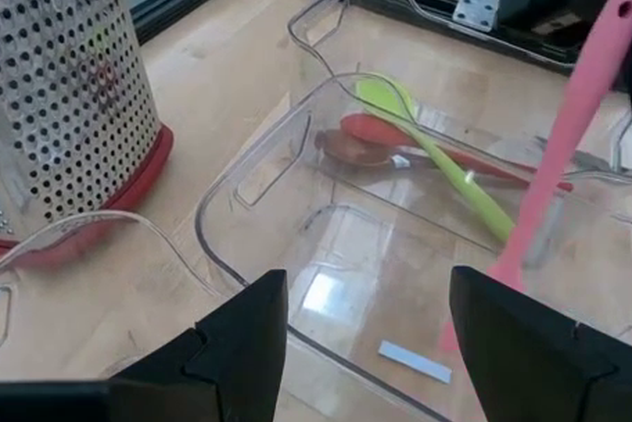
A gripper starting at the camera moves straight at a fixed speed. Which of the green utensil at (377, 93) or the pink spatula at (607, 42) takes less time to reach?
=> the pink spatula
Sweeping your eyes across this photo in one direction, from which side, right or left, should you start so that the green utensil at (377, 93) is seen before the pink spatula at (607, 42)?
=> left
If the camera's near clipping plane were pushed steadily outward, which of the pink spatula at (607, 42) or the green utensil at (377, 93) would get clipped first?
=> the pink spatula
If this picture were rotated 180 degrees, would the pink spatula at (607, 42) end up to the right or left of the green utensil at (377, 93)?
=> left
